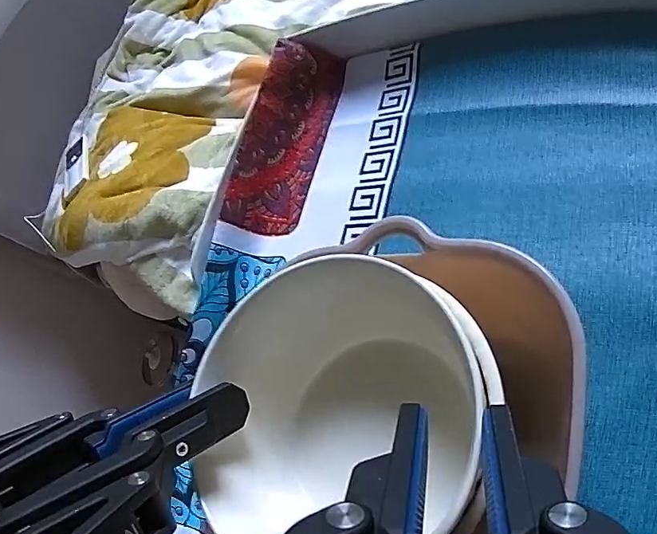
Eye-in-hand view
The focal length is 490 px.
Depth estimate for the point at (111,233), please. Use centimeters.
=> 66.4 centimeters.
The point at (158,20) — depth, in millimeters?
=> 868 millimeters.
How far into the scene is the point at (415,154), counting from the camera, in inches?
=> 10.9 inches.
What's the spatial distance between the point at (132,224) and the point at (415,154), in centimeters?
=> 50.0 centimeters.
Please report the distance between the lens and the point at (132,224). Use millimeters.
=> 654 millimeters.
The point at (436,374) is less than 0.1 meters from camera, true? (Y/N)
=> N.
